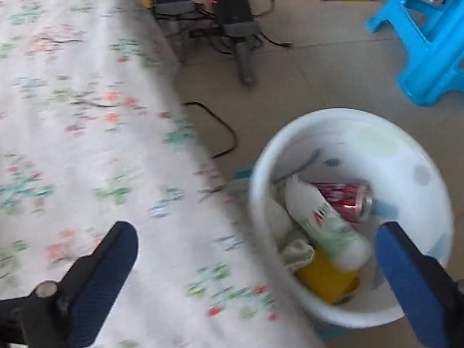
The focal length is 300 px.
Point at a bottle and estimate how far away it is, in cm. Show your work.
Location: (311, 211)
Opposite edges: (309, 238), (336, 211)
Size in the image = √((336 − 309)² + (238 − 211)²) = 38 px
Real size ≈ 3.8 cm
Distance = focal length × real size ÷ size in the image = 300 × 3.8 ÷ 38 = 30.0 cm
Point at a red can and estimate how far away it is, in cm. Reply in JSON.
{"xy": [352, 198], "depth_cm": 31.1}
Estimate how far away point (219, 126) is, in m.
0.603
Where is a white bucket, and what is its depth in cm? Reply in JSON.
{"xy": [330, 145], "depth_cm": 30.8}
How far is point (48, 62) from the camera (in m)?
0.211
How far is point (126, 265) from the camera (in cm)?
9.5
